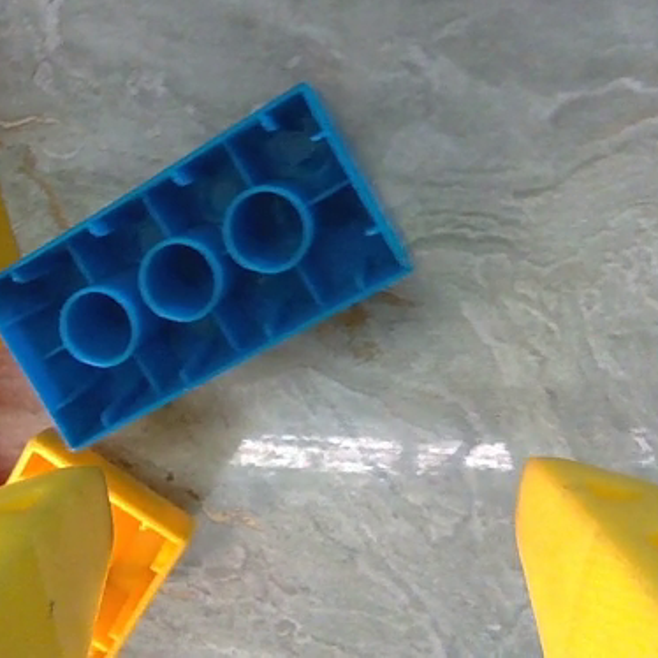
Question: If a vertical crop line were drawn between the yellow block located at column 153, row 530 and the blue lego located at column 263, row 234, which side, left or right, should you keep to retain the blue lego located at column 263, row 234?
Answer: right

Question: Using screen coordinates where y increases downward, is the dy needed to move a cursor from the yellow block located at column 153, row 530 to the blue lego located at column 263, row 234 negative or positive?
Answer: negative

Question: If this photo were printed across a two-page spread, which page would the yellow block located at column 153, row 530 be on, right or left?
Answer: left

Question: If fog creeps into the image from the top edge, which of the blue lego located at column 263, row 234 or the yellow block located at column 153, row 530 is swallowed first?
Answer: the blue lego

